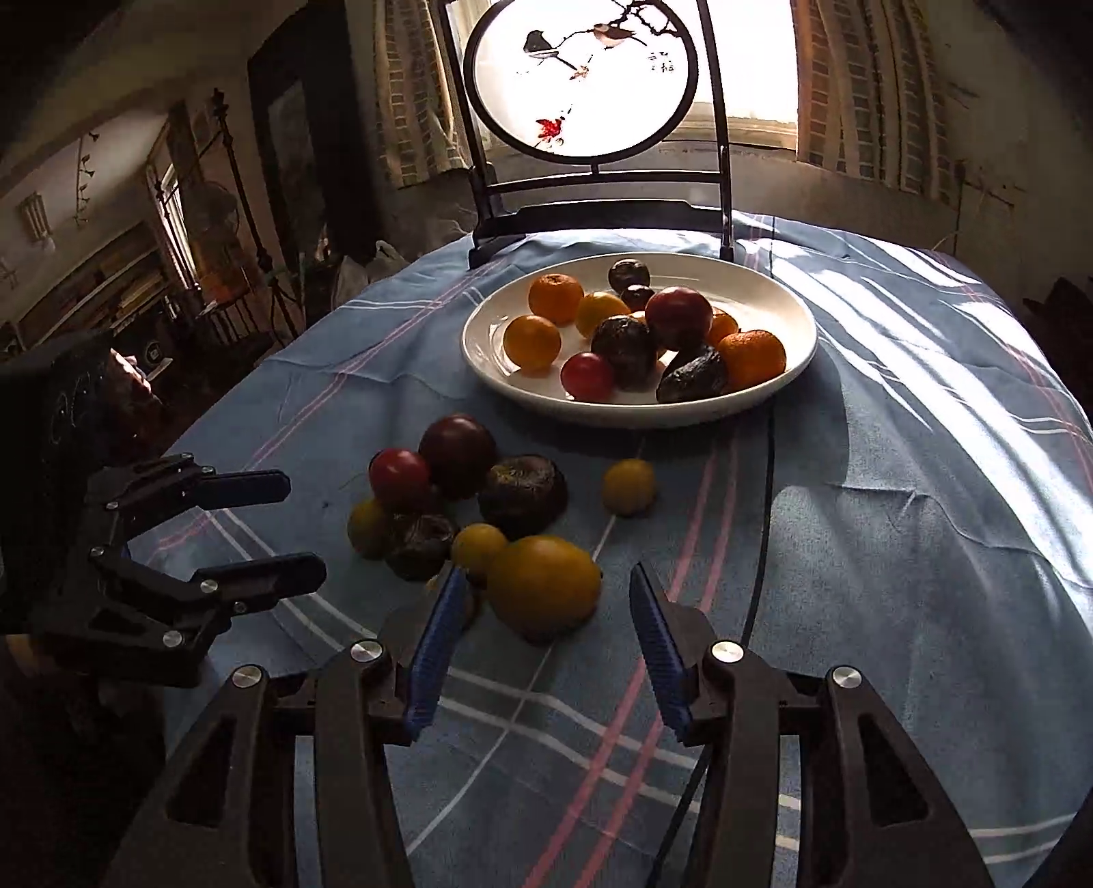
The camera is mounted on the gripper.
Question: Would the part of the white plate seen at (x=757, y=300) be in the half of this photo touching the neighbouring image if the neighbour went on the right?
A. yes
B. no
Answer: A. yes

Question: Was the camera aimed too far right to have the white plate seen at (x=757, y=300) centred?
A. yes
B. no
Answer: B. no

